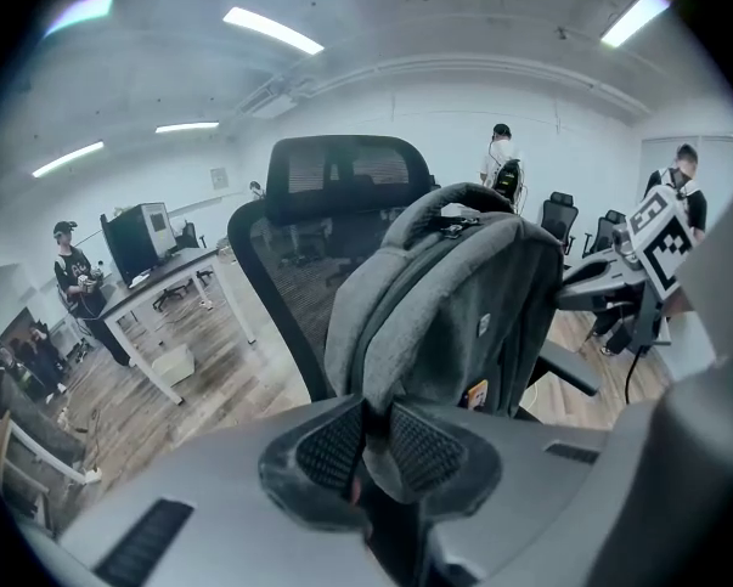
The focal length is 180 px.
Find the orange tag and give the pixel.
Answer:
(477,394)

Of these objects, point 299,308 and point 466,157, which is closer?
point 299,308

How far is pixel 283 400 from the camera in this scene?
95.6 centimetres

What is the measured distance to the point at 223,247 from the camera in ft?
14.31

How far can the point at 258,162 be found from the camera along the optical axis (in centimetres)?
387.0

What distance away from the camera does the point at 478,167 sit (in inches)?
86.21

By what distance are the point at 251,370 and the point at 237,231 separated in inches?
49.07

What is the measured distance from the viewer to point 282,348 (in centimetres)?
133.0

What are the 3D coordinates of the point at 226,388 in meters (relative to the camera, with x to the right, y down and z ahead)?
(-0.969, 0.642, 0.999)

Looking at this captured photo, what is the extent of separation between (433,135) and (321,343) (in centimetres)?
337.6

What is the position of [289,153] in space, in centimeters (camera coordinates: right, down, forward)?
(-14.3, -26.2, 28.4)

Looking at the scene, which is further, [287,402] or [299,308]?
[287,402]

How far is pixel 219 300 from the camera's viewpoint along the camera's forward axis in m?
2.07

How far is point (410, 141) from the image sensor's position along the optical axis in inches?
96.16

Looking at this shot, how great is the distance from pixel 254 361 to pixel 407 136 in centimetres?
360.0

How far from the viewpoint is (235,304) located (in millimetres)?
1211

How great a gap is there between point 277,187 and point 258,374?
1.27 metres

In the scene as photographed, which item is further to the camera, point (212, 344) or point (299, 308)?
point (212, 344)
